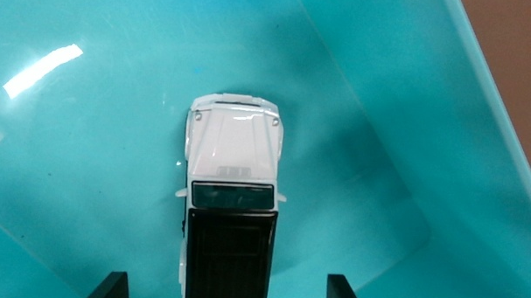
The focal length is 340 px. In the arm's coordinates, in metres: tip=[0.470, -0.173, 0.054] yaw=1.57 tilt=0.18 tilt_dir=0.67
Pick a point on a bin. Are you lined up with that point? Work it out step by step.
Bin: at (405, 179)
Where the gripper would land: (230, 274)
Error right in the image ≈ 0.119 m
Error up in the image ≈ 0.029 m
Image right, in the arm's axes = (cos(yaw), sin(yaw)) = (cos(1.57), sin(1.57)) = (0.001, 1.000)
Image up, in the arm's axes = (-sin(yaw), cos(yaw)) = (-1.000, 0.001)
Move = error right × image right + error up × image up = 0.119 × (0.001, 1.000) + 0.029 × (-1.000, 0.001) = (-0.029, 0.119) m
New position = tip + move = (0.470, -0.173) + (-0.029, 0.119) = (0.441, -0.054) m
Distance to move = √((-0.029)² + 0.119²) = 0.122 m
Lined up (within 0.02 m)? 0.122 ≥ 0.02, so no
